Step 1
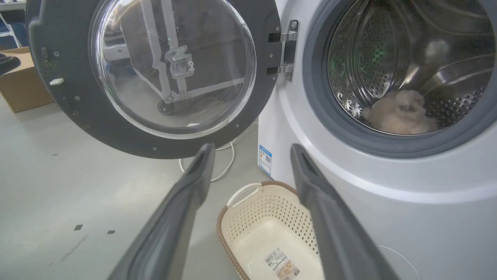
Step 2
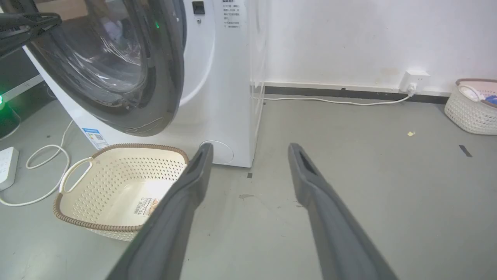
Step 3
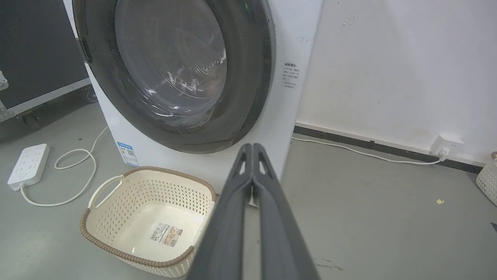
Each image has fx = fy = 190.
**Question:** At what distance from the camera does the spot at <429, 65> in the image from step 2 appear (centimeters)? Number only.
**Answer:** 81.2

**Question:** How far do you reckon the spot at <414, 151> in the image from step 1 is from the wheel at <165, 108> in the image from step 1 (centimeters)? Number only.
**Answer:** 46.7

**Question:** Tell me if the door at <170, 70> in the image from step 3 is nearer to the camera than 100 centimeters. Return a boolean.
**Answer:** true

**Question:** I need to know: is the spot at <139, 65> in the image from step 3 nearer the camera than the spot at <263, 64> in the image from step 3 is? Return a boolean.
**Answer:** false

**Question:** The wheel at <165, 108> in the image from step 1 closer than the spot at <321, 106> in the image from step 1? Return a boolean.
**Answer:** true

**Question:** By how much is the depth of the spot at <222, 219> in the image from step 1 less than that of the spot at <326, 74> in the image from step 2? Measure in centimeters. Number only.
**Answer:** 43.9

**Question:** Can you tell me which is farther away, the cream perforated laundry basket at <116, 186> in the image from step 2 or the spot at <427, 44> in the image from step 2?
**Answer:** spot at <427, 44> in the image from step 2

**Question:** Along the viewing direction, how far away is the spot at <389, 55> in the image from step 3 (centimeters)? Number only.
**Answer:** 71.9

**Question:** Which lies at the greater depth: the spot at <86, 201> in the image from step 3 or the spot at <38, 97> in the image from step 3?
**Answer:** spot at <38, 97> in the image from step 3

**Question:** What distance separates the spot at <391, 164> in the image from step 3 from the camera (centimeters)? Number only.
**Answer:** 87.6

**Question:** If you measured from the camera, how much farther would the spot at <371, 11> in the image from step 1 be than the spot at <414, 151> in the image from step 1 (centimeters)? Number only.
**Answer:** 27.0

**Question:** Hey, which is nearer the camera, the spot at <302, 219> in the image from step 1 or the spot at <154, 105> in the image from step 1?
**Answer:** spot at <154, 105> in the image from step 1

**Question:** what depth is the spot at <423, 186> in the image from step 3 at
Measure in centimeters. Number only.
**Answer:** 77.4

